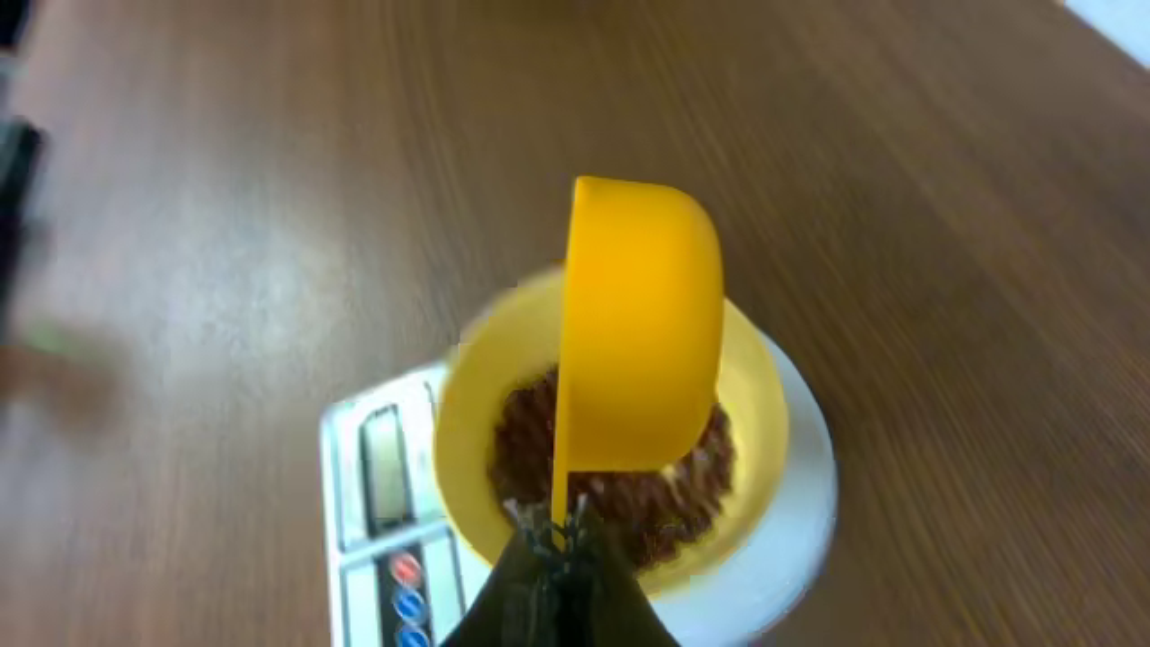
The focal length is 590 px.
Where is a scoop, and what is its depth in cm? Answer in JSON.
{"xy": [640, 344], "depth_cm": 10.1}
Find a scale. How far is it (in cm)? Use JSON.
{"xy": [405, 568], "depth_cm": 24.6}
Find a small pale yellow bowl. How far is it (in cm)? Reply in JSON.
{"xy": [509, 347], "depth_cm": 23.1}
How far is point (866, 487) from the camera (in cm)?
24.7
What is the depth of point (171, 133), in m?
0.471
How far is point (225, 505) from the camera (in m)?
0.299
